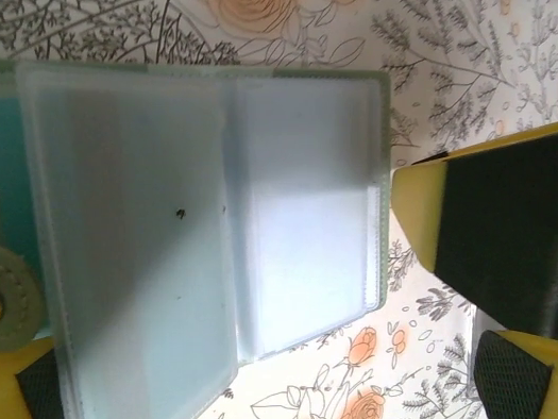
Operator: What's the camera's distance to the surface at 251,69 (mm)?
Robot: 137 mm
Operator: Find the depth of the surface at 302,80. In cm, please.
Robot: 14.5 cm
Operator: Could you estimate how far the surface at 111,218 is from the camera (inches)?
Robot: 3.7 in
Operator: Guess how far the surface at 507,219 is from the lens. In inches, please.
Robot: 4.3 in
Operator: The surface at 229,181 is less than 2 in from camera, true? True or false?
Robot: false
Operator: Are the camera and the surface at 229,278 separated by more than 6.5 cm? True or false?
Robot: true
